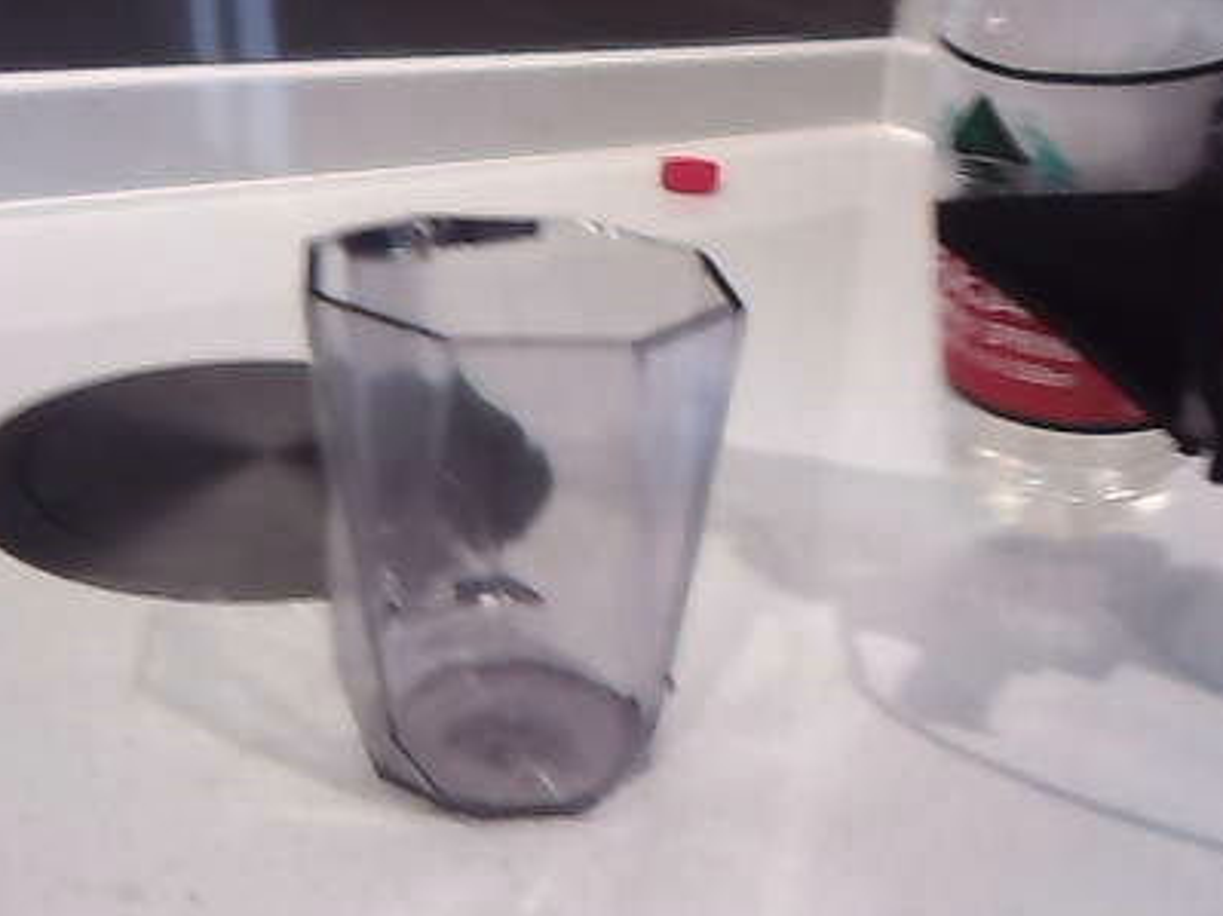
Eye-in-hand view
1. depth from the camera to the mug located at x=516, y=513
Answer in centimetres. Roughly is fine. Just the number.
25
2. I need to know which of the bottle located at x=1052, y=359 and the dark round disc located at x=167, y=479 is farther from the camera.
dark round disc
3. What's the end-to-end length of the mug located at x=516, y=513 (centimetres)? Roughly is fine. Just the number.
12
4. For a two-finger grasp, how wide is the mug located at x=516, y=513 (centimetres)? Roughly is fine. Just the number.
7
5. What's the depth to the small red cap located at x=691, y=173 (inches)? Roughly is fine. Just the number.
30
